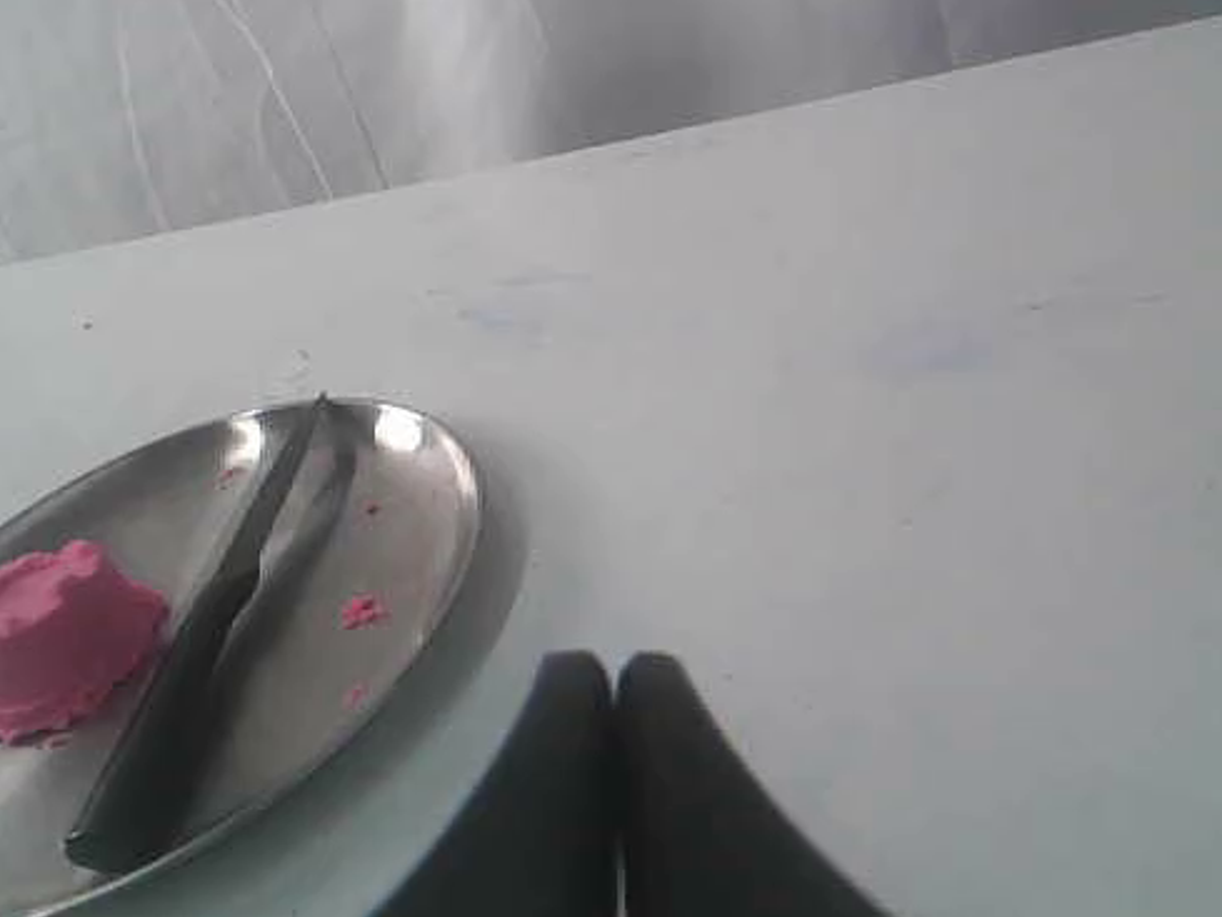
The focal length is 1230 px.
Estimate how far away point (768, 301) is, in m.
0.58
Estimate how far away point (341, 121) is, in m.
0.94
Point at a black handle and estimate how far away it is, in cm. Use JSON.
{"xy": [138, 795], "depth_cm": 40.3}
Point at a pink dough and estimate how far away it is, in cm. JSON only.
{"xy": [38, 633], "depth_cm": 45.8}
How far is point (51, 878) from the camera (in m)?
0.39
